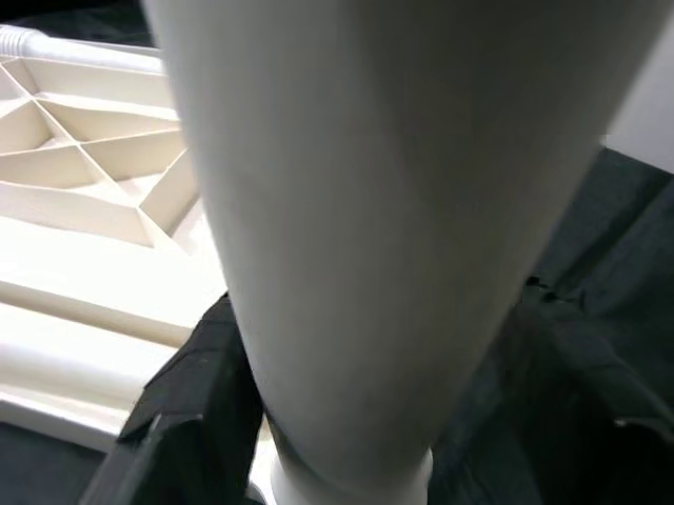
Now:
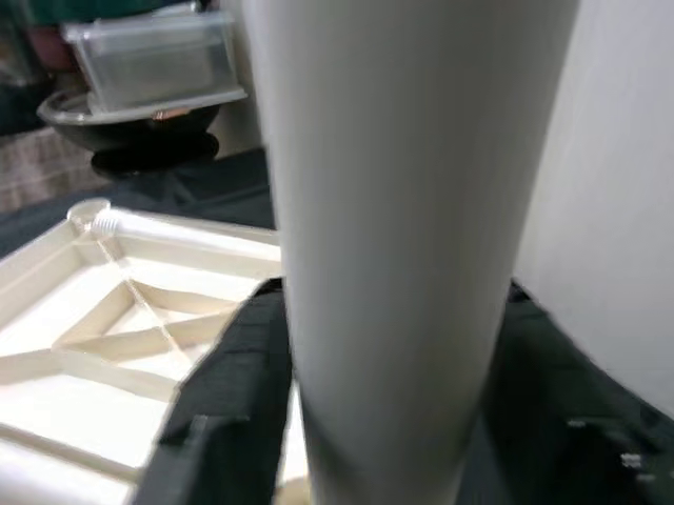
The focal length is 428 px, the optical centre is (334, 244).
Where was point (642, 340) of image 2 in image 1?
[651, 99]
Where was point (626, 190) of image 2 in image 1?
out of view
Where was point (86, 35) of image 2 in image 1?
out of view
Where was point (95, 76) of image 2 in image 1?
out of view
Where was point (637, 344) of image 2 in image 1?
[645, 107]
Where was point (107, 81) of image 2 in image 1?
out of view
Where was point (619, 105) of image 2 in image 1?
out of view
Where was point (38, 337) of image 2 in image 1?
out of view
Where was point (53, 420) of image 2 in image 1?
out of view
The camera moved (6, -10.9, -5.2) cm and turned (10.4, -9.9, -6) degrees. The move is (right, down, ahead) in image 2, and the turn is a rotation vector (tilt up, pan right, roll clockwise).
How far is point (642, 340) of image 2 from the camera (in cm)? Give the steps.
In image 1: (651, 99)
Lens distortion: small
Corrected for the turn = (651, 99) rotated by (-10.4, 9.9, 6) degrees = (778, 207)
Disparity in x = 778 - 642 = 136 px
Pixels from centre = 778 - 334 = 444 px
Depth = (focal length · move right - pixels from centre · move ahead) / disparity = (428 · 6 - 444 · (-5.2)) / 136 = (2568 - (-2308.8)) / 136 = 4876.8 / 136 = 35.9 cm
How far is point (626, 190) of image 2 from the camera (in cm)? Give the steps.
In image 1: out of view, so can't triangulate
Depth ≈ 33.3 cm
